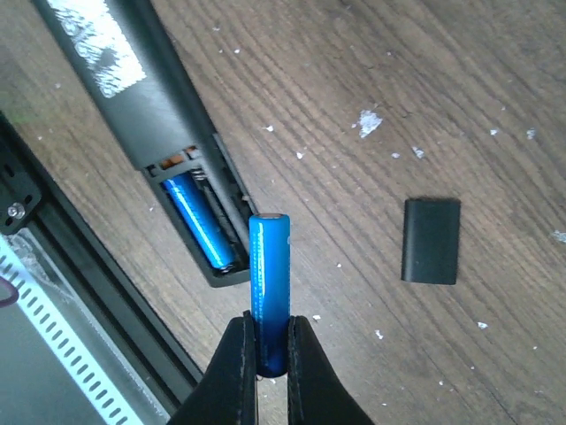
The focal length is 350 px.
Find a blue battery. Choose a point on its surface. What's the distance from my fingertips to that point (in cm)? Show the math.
Where the fingertips would meet: pixel (287, 337), depth ~ 9.5 cm
Blue battery: pixel (270, 229), depth ~ 8.3 cm
Ahead = object depth - fingertip depth = 8.3 - 9.5 = -1.2 cm
Right of the fingertips ~ -0.4 cm
Down from the fingertips ~ -3.0 cm
Distance = sqrt(ahead**2 + right**2 + down**2) = sqrt((-1.2)**2 + (-0.4)**2 + (-3.0)**2) = 3.3 cm
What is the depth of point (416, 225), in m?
0.257
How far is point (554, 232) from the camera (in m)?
0.244
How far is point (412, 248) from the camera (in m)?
0.259
